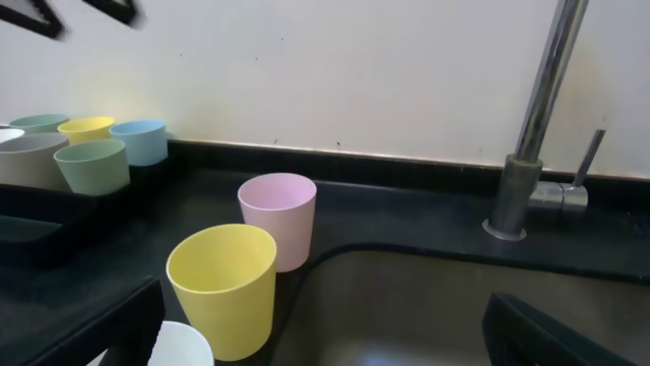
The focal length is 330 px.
**How far the fingers are from the yellow cup at [221, 260] (centimetres)? Tell me briefly.**
19.8 cm from the fingertips.

**Tell me whether the faucet sits left of the fingers. Write 1 for yes and 0 for no.**
0

**Depth estimate for the faucet, please. (in centimetres) Answer in a sentence.**
I'd say 35.9 cm.

